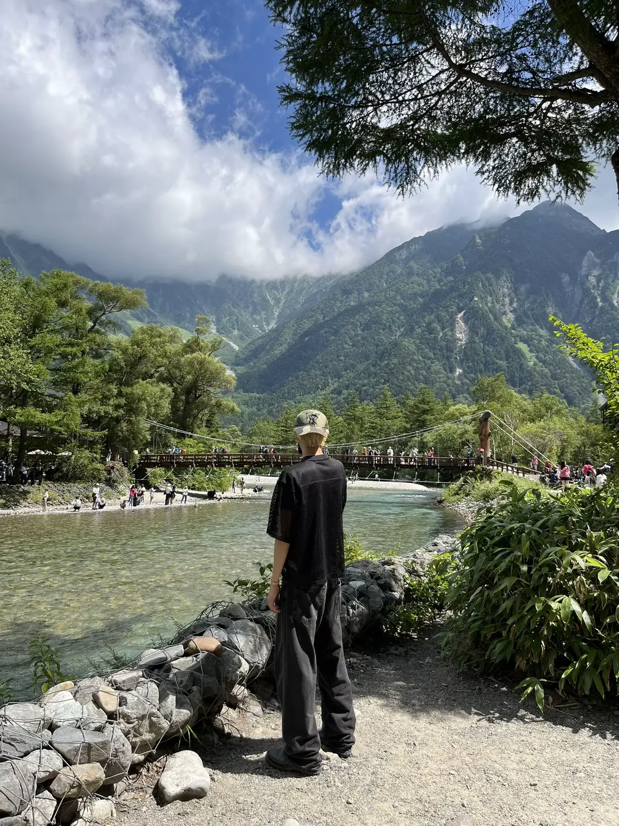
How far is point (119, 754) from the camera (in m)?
2.016
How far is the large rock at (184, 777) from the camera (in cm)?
207.0
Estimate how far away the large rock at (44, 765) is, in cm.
179.6
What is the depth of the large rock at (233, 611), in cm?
325.4
